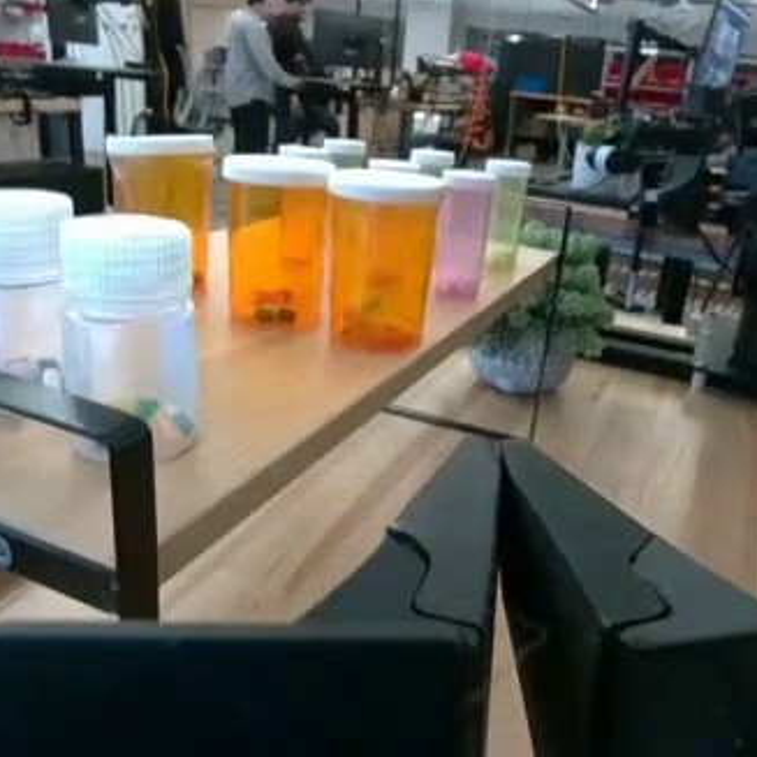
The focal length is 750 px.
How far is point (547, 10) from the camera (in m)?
4.00
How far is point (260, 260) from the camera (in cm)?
30.5
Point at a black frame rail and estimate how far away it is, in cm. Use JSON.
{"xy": [119, 591], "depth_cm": 16.0}
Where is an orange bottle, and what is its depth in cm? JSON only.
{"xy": [278, 186], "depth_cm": 29.0}
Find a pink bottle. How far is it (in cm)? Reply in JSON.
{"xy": [468, 186], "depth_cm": 36.7}
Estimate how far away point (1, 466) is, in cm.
19.5
